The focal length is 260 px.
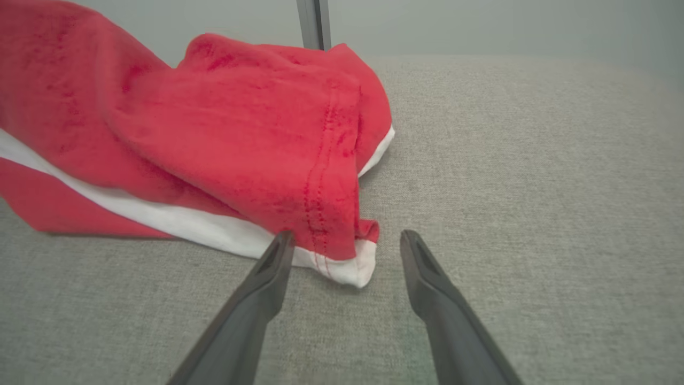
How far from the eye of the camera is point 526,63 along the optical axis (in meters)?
0.272

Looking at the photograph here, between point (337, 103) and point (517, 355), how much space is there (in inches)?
5.36

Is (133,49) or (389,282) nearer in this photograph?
(389,282)

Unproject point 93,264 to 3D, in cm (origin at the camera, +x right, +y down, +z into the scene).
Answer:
(-12.2, 2.5, 12.5)

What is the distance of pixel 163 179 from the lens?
0.133 meters

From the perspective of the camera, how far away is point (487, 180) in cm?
15.0

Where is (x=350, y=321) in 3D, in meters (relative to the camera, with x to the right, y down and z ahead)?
(0.003, 0.043, 0.105)

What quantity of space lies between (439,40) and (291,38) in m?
0.331

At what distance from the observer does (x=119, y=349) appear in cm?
10.2

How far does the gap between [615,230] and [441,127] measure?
0.369ft

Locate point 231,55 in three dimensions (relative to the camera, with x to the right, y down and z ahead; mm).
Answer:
(-66, -94, 155)

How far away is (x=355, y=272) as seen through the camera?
109 mm

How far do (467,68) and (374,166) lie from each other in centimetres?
19.4

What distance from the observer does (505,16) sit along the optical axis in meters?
0.521

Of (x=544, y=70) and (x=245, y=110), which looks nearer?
(x=245, y=110)

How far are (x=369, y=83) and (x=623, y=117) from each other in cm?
19.9

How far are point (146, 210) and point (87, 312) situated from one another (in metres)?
0.052

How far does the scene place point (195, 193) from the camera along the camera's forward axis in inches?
5.29

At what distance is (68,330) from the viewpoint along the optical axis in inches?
4.24

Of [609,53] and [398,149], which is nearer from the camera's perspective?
[398,149]

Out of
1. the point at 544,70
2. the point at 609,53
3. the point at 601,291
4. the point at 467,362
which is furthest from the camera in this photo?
the point at 609,53

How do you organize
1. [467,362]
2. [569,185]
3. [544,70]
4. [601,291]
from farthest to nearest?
1. [544,70]
2. [569,185]
3. [601,291]
4. [467,362]

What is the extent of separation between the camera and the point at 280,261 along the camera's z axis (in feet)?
0.290
